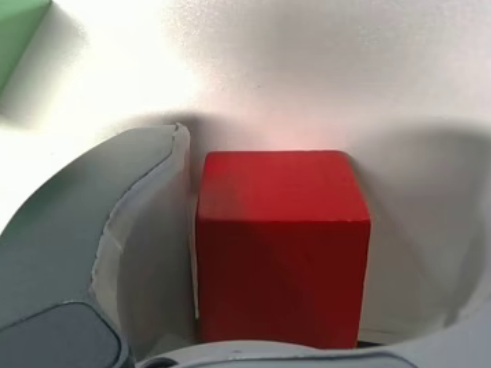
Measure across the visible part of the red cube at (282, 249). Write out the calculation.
Physical span ≈ 3.9 cm
Edges: (195, 249), (367, 249)
Apparent span = 367 - 195 = 172 px
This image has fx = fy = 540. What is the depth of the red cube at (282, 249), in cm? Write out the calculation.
Depth = focal length × physical span / apparent span = 540 × 3.9 / 172 = 12.2 cm
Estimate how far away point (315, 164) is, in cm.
14.7
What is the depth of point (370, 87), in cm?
14.7
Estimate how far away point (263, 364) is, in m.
0.060
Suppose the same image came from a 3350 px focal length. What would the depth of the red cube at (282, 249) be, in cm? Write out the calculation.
Depth = focal length × physical span / apparent span = 3350 × 3.9 / 172 = 76.0 cm
